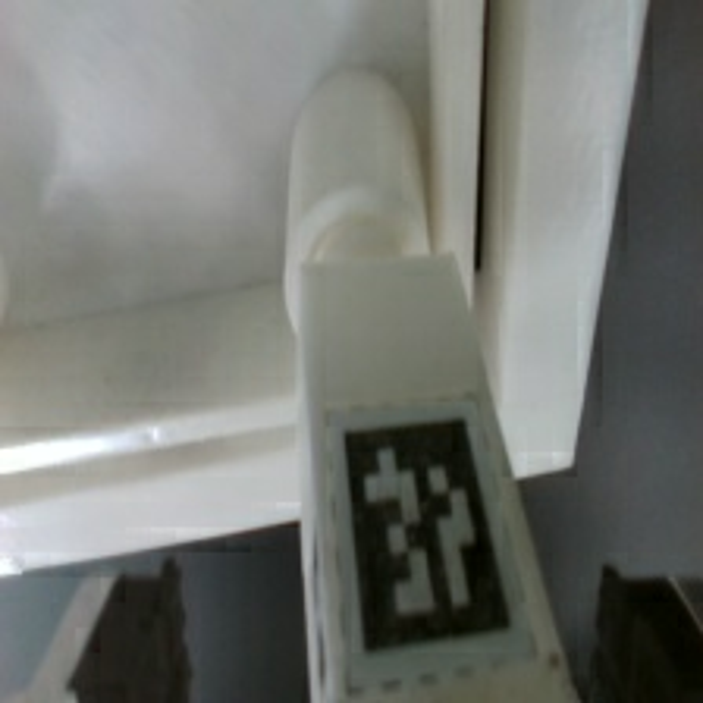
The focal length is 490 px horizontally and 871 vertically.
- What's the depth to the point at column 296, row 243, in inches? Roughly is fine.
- About 4 in from the camera.
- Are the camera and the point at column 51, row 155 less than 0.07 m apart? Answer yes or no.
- No
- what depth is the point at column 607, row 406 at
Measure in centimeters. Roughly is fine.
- It's about 18 cm away.
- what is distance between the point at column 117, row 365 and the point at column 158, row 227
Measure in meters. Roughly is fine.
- About 0.03 m.
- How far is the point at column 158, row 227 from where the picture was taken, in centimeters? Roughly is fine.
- Maybe 14 cm.
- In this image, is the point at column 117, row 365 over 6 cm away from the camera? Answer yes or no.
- Yes
